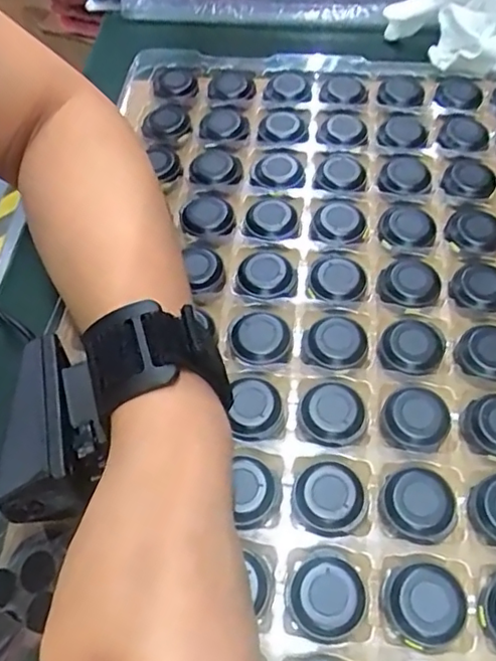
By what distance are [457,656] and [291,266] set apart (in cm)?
18.7

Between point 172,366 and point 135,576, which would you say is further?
point 172,366

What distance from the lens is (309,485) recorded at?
0.791 feet

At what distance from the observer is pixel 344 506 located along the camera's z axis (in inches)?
9.37

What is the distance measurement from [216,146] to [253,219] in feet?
0.217

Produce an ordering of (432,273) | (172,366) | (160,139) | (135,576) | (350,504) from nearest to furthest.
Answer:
(135,576) < (172,366) < (350,504) < (432,273) < (160,139)

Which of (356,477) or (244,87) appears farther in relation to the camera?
(244,87)

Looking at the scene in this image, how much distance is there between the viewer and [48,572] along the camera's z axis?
214 millimetres

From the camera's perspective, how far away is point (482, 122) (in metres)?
0.355

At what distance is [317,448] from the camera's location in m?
0.253

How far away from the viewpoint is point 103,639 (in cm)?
16.1

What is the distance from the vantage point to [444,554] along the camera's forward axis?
22.6cm

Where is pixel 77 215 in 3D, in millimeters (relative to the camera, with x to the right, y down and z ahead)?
(-73, -49, 255)

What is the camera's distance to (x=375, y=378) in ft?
0.888

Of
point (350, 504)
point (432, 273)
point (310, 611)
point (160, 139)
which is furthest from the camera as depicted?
point (160, 139)

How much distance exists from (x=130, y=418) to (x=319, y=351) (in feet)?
0.366

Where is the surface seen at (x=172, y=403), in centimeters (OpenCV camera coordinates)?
(-2.5, 2.4, 19.4)

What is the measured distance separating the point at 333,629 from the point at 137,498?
9.4 cm

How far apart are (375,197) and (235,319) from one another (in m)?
0.111

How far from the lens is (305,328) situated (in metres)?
0.285

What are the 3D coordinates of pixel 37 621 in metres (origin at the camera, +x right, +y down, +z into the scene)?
(-0.073, 0.102, 0.209)

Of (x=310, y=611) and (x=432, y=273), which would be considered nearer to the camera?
(x=310, y=611)

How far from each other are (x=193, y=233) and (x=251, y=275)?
43mm
